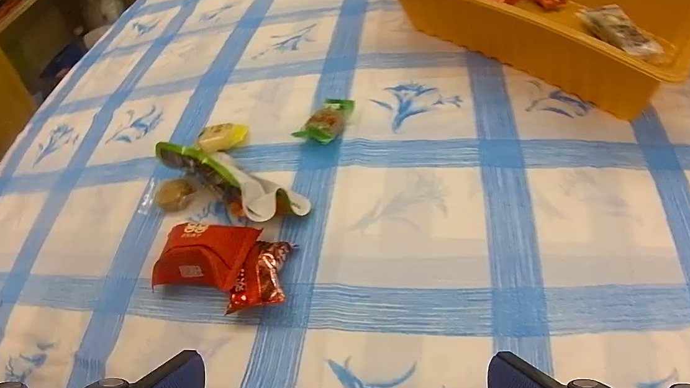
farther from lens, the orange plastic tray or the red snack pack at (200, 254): the orange plastic tray
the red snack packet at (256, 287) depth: 24 centimeters
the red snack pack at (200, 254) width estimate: 3 centimeters
